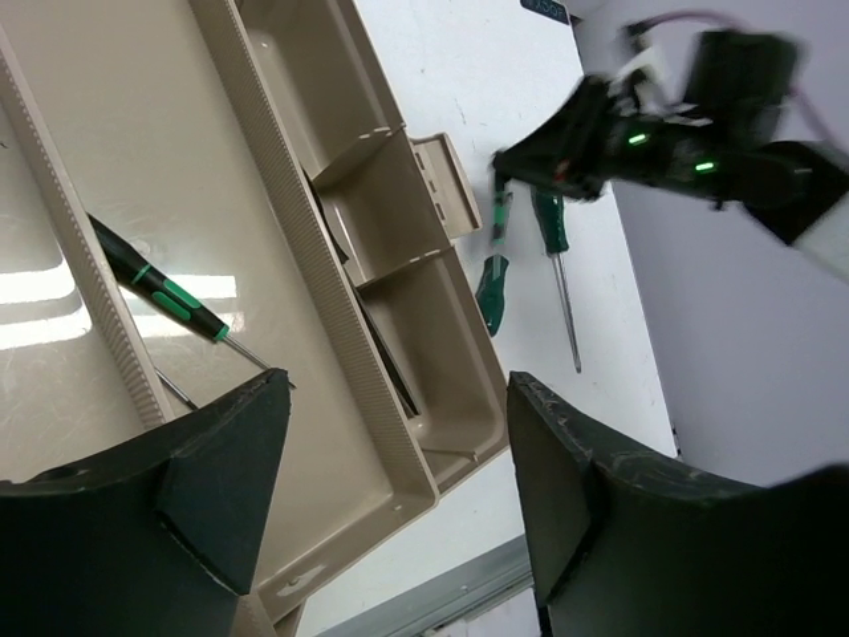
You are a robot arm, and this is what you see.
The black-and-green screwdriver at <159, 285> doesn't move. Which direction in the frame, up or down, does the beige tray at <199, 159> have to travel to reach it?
down
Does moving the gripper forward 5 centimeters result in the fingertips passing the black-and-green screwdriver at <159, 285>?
nope
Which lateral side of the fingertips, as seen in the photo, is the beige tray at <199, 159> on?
left
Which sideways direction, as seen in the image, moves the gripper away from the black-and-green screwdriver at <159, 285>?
right
